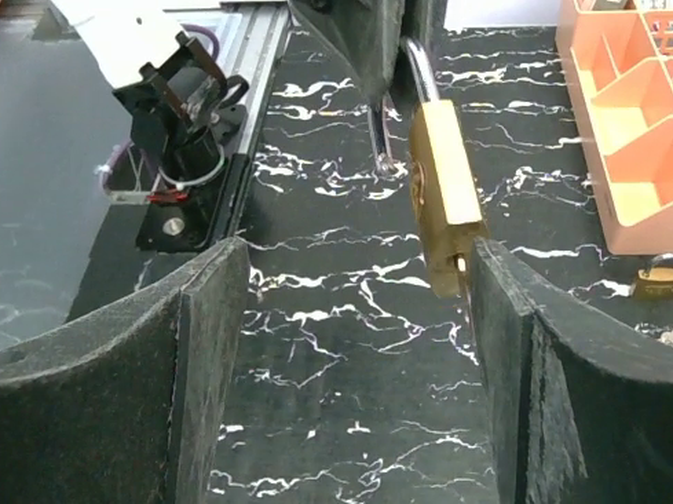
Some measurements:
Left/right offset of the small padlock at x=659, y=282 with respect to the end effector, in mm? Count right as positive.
227
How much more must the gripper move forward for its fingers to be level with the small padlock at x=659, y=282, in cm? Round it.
16
